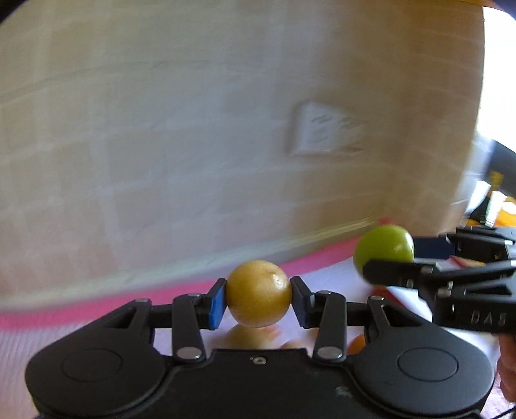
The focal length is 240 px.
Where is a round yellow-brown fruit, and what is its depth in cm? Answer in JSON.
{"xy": [258, 291], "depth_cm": 12.6}
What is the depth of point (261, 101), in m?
0.292
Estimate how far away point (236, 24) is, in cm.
21.4
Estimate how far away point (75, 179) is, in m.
0.225
